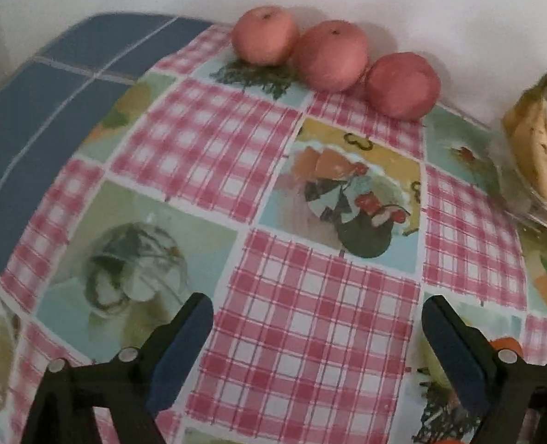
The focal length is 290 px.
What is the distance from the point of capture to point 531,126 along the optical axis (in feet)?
0.537

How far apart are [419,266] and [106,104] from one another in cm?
31.2

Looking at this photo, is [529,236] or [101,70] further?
[101,70]

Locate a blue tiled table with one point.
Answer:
[33,113]

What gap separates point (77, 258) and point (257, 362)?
0.137 m

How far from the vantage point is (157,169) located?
19.8cm

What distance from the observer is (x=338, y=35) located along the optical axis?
0.723 ft

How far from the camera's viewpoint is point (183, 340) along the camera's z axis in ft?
0.285

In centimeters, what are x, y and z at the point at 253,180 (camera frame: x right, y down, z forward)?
(-1.5, -2.9, 20.2)

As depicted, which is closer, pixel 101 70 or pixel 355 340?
pixel 355 340

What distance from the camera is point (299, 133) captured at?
0.229m

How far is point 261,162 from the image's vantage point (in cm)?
20.9

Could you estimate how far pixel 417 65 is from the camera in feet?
0.718

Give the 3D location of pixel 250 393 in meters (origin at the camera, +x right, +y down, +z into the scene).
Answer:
(-0.016, 0.097, 0.140)

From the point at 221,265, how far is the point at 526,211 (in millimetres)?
272

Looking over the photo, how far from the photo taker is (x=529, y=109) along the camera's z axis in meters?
0.170

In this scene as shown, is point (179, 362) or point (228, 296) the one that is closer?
point (179, 362)

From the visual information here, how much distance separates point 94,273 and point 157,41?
0.951 ft
